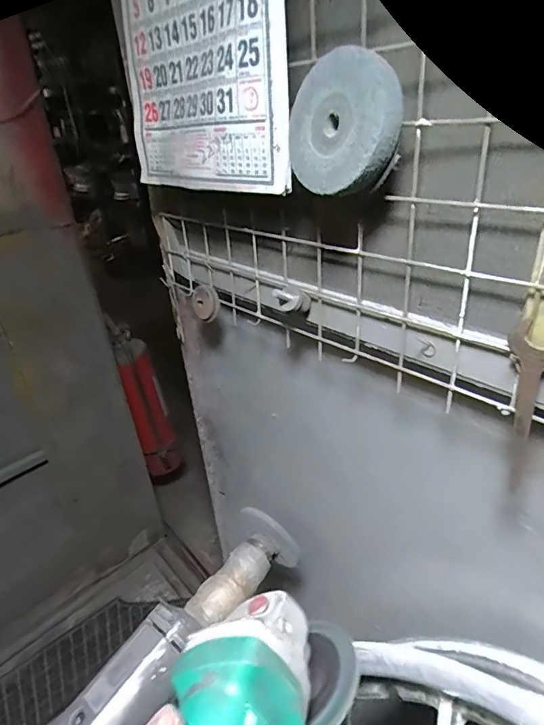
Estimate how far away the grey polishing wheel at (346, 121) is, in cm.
37.0
